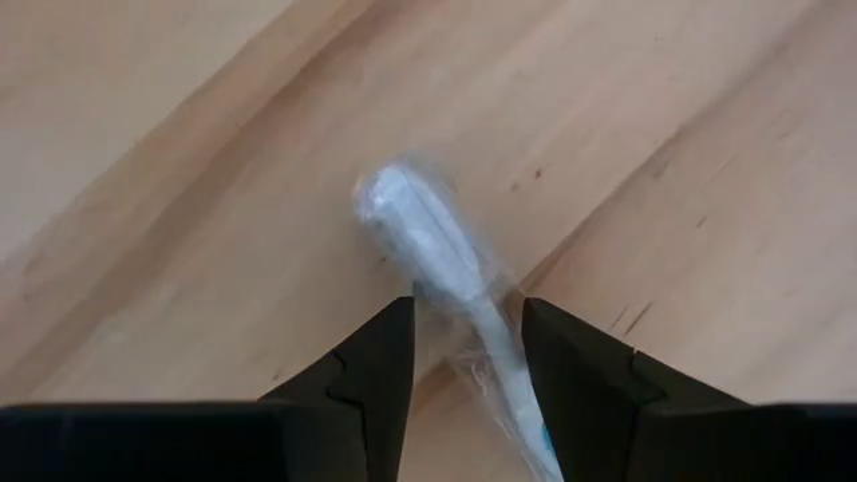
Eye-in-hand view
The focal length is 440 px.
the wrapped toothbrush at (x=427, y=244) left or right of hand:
Left
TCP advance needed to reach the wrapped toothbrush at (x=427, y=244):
5 millimeters
